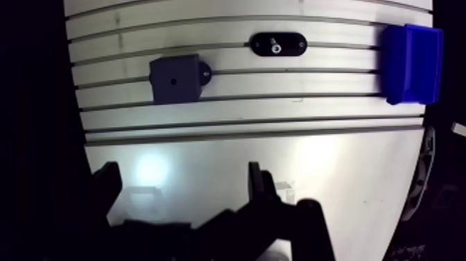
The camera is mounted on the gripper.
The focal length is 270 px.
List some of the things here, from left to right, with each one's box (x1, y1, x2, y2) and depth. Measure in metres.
1. black oval plate: [250, 32, 307, 56]; 0.448 m
2. silver metal bolt: [270, 38, 282, 54]; 0.424 m
3. blue plastic bin: [380, 24, 443, 105]; 0.474 m

